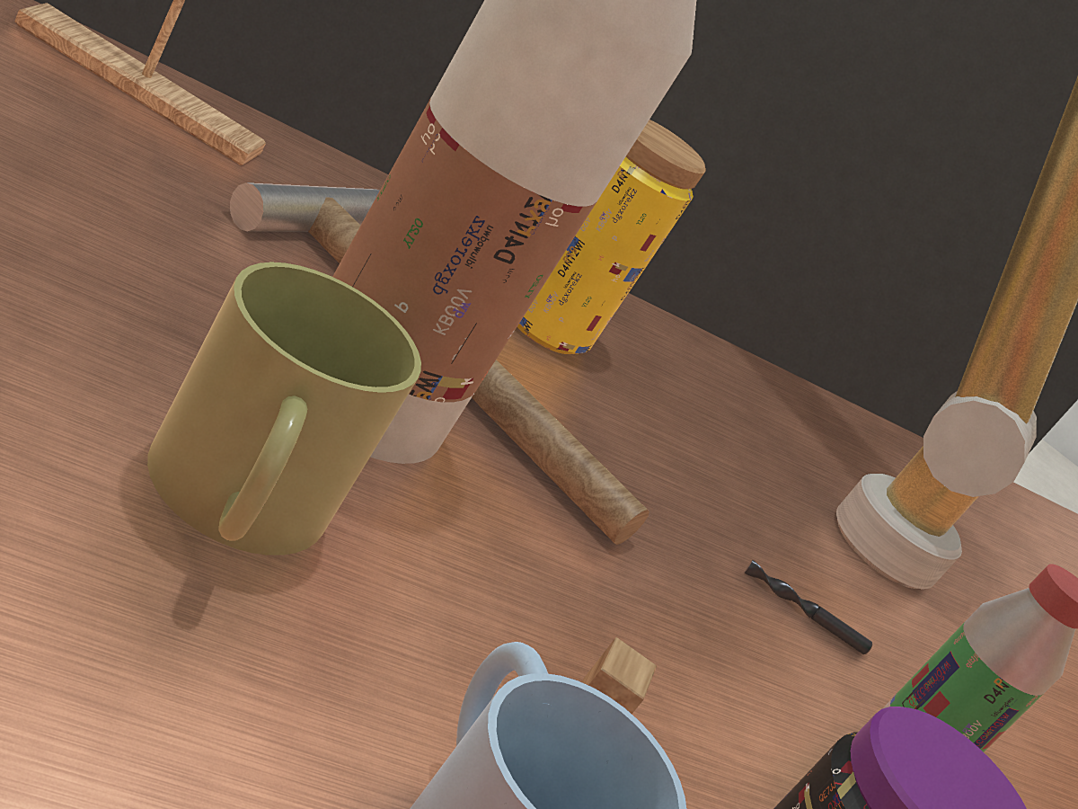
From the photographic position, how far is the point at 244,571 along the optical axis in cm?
51.6

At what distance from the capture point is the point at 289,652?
49.4cm

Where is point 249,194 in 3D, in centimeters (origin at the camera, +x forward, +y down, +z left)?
(73.2, -11.7, 16.2)

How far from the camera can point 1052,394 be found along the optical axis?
1.40 m

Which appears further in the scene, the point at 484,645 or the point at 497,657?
the point at 484,645

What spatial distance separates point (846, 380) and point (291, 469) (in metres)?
0.96

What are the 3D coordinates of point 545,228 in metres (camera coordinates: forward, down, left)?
(0.575, -0.077, -0.003)

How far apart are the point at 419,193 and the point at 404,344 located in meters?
0.07

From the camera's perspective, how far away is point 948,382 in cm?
138.1

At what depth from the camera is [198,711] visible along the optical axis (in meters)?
0.45

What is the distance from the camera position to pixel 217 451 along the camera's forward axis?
505mm

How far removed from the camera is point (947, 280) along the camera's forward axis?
4.307 ft

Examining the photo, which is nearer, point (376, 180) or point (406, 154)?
point (406, 154)

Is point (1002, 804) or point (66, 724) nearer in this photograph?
point (66, 724)

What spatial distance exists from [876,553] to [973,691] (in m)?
0.20

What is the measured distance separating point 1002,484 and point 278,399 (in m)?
0.48

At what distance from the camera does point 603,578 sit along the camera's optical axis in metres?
0.65
